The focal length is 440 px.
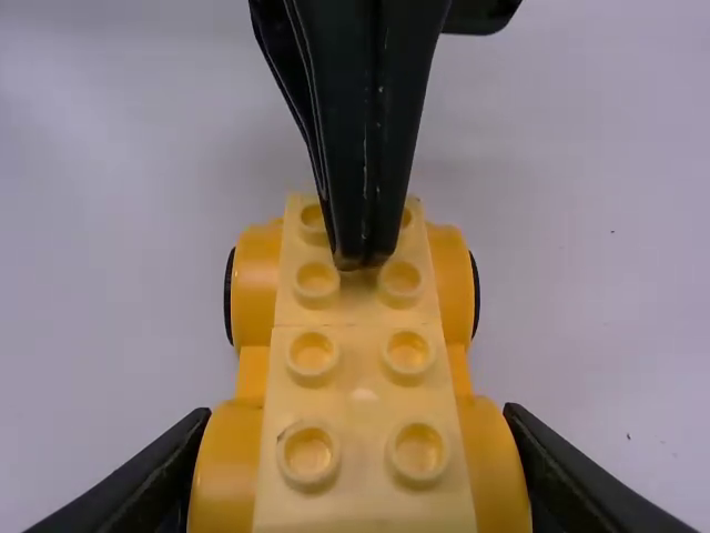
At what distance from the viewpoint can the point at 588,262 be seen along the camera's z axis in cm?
14.6

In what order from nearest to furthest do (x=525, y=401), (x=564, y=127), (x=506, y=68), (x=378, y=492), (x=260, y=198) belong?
(x=378, y=492)
(x=525, y=401)
(x=260, y=198)
(x=564, y=127)
(x=506, y=68)

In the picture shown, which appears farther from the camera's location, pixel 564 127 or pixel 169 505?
pixel 564 127

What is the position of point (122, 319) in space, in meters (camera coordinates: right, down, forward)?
(-0.069, 0.014, 0.127)

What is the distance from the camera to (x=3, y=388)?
11.3 cm

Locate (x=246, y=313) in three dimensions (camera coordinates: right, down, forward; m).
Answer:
(-0.024, 0.009, 0.096)

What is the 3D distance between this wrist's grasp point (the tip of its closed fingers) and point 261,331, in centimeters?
3.1

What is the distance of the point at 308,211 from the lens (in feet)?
0.315

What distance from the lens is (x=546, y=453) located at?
0.071 metres

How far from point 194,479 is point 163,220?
0.349 ft

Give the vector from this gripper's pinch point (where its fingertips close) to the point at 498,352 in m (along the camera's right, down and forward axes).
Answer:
(0.040, -0.012, 0.029)

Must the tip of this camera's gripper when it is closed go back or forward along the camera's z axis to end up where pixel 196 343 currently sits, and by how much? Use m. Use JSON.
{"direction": "forward", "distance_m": 0.028}

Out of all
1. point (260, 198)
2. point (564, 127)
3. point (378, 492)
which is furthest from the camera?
point (564, 127)

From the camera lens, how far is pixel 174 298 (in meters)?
0.132

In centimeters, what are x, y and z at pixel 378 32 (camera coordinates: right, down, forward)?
(0.3, -3.7, 6.7)

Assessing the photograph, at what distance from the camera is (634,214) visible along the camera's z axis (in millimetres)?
162

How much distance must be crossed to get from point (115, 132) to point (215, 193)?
6.3cm

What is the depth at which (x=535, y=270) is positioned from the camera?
0.144 m

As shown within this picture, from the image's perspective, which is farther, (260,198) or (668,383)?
(260,198)

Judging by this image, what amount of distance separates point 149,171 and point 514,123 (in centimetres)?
15.8

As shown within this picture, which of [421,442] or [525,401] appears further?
[525,401]

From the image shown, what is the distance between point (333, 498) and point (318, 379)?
0.059 ft

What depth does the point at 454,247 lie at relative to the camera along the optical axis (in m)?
0.104

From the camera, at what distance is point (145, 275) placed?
137 mm

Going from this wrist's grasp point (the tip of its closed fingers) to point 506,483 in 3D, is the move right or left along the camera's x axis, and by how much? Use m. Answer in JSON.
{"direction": "right", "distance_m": 0.023}

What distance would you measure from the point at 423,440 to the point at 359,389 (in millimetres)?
13

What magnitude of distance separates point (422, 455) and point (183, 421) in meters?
0.047
